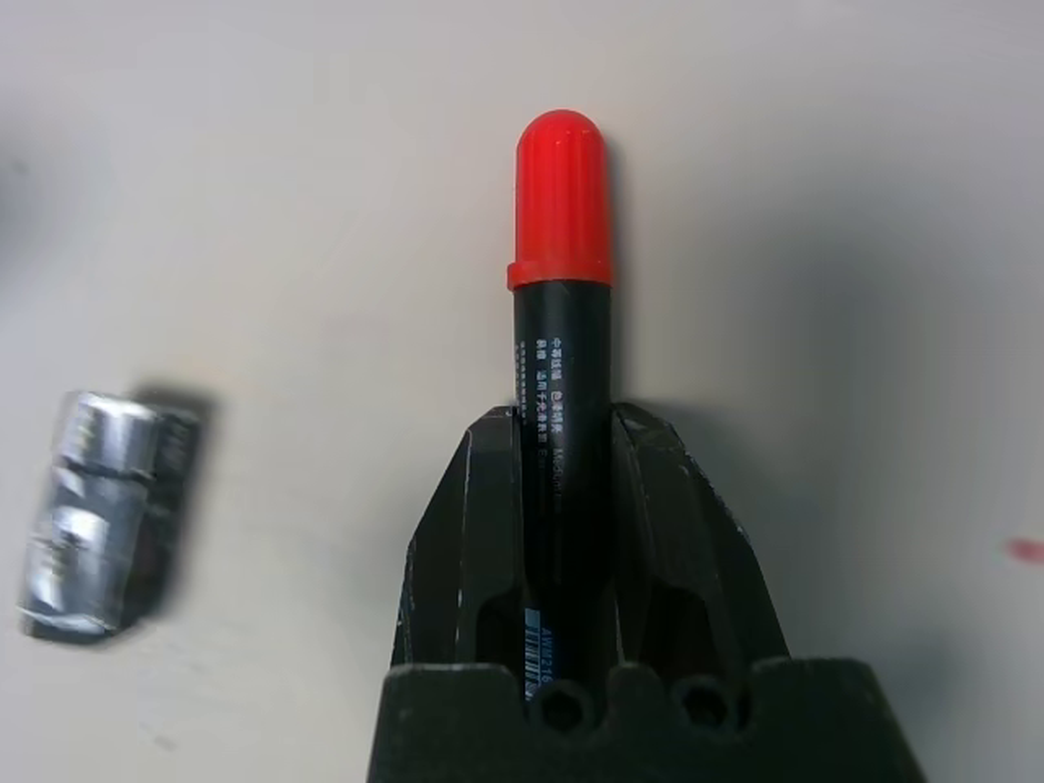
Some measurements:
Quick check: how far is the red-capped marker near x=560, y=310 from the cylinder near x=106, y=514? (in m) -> 0.087 meters
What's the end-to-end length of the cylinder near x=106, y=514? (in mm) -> 43 millimeters
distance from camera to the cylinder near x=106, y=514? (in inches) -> 4.4 inches
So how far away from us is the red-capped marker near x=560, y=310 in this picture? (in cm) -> 11.0 centimeters
